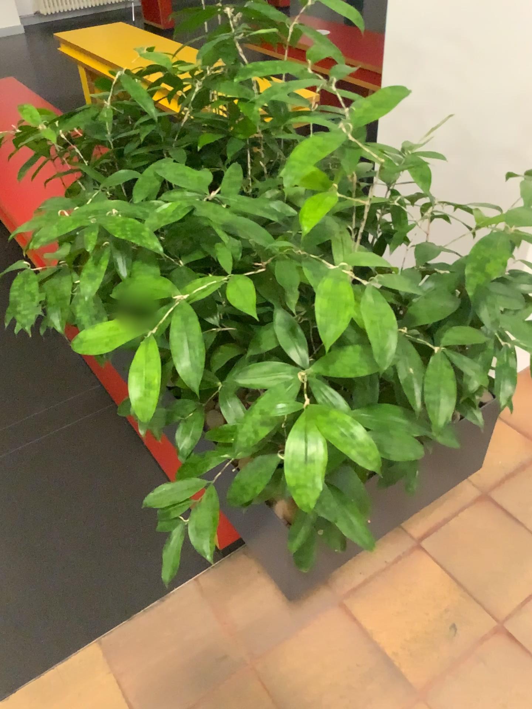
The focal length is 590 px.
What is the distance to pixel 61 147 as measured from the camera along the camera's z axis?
1.22m

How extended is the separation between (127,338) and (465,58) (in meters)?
1.16

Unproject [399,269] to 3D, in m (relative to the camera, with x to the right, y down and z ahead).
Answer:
(0.19, -0.11, 0.83)

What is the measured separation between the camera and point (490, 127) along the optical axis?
146 cm

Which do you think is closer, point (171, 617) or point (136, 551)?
point (171, 617)

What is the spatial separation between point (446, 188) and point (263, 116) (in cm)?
80

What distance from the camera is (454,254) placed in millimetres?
1359

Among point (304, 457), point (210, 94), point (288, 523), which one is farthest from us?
point (210, 94)

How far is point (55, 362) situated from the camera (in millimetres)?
2037

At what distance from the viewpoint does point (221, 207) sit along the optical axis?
31.4 inches

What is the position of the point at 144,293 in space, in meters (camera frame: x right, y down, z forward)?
(-0.16, -0.07, 0.78)

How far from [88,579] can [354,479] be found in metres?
0.89

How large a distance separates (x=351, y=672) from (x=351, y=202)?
995mm

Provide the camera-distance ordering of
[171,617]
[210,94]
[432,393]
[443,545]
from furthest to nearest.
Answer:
1. [443,545]
2. [171,617]
3. [210,94]
4. [432,393]

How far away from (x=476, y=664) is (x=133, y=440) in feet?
3.49

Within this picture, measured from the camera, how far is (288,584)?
1.03m

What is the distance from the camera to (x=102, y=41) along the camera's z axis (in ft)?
12.3

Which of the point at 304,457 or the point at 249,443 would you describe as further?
the point at 249,443

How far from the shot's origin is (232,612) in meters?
1.34

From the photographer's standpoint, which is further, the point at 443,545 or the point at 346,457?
the point at 443,545

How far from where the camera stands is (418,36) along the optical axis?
1.52 m

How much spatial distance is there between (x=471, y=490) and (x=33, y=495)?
46.9 inches

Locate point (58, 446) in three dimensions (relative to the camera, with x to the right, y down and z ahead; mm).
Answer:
(-616, 295, 1750)
